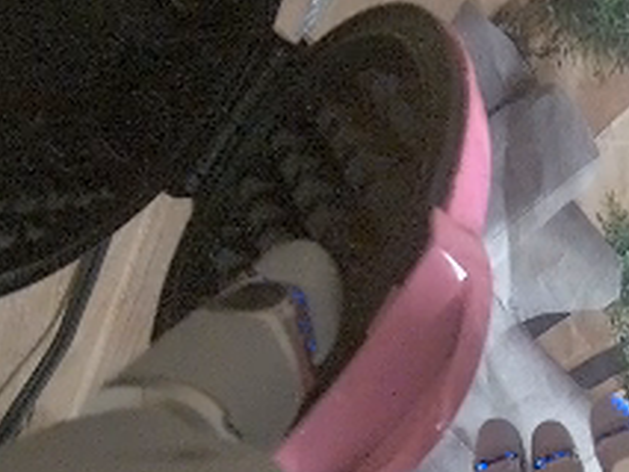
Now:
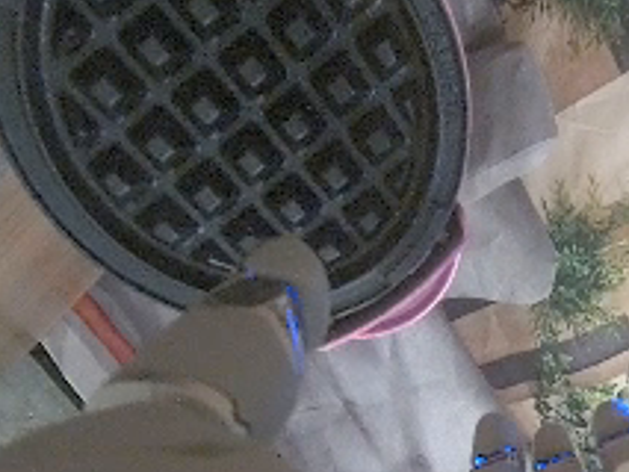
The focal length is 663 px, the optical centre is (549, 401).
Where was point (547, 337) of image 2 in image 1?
[625, 332]
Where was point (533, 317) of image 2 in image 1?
[608, 317]
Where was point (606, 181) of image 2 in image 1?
out of view
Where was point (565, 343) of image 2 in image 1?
out of view
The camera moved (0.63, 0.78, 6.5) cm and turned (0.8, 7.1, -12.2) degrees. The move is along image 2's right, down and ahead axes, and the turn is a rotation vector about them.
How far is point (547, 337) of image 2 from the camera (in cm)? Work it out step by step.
In image 1: (625, 332)
Lens distortion: small
Corrected for the turn = (625, 332) rotated by (-0.8, -7.1, 12.2) degrees = (555, 351)
Disparity in y = 351 - 337 = 14 px
Pixels from centre = 351 - 401 = -50 px
Depth = (focal length * move down - pixels from centre * move ahead) / disparity = (663 * 0.78 - (-50) * 6.5) / 14 = (517.14 - (-325)) / 14 = 842.14 / 14 = 60.2 cm
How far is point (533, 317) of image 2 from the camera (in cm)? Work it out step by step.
In image 1: (608, 317)
Lens distortion: small, but non-square pixels can throw off triangulation
Depth ~ 60.3 cm
